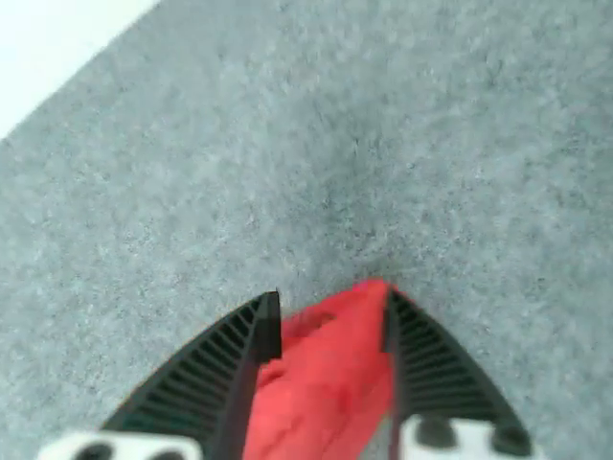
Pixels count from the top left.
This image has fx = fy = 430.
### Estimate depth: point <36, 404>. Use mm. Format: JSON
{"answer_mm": 310}

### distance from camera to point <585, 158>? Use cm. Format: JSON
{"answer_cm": 28.5}

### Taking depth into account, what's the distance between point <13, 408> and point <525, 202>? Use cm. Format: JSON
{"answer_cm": 38.6}

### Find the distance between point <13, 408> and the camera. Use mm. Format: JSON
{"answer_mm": 313}

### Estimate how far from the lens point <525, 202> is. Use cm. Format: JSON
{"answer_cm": 28.5}

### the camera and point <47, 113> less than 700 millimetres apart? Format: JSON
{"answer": true}

